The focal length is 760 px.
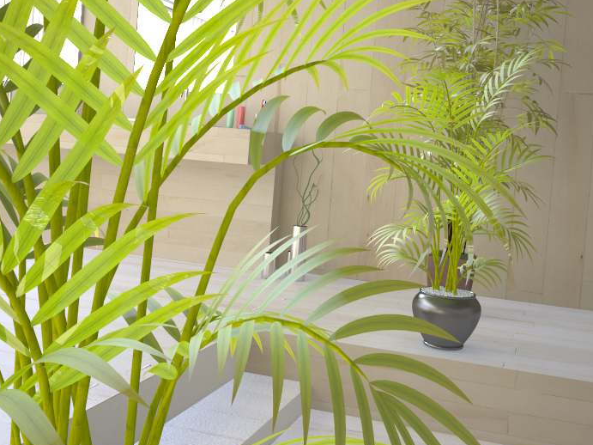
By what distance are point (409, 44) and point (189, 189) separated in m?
1.49

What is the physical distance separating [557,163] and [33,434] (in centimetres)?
369

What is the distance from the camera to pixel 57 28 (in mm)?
547

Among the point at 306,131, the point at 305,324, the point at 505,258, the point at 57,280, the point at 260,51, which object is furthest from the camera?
the point at 306,131

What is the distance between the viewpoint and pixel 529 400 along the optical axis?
2.64 meters

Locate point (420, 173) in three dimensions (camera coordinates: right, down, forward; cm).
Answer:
(67, -27, 406)

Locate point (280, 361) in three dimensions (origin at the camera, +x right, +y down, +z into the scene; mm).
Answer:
(-12, 99, 557)

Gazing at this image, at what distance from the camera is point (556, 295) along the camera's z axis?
12.7 feet

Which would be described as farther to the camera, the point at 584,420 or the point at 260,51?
the point at 584,420

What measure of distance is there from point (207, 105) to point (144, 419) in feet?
5.40

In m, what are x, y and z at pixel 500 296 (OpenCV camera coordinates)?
(1.07, 0.39, 3.97)

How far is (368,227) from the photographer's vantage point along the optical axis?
418 cm

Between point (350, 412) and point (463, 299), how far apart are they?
59 centimetres

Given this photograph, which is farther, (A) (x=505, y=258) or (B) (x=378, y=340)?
(A) (x=505, y=258)

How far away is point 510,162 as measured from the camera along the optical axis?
9.52 feet

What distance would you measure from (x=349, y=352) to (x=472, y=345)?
0.49m

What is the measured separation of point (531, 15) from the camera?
323 cm

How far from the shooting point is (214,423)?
2.44 m

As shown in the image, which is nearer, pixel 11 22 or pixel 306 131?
pixel 11 22

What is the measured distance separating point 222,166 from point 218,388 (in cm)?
178

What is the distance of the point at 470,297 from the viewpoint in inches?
110

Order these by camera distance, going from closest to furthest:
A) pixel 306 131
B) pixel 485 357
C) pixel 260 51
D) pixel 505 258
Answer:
pixel 260 51 < pixel 485 357 < pixel 505 258 < pixel 306 131

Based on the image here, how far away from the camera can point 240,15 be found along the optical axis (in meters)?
0.65
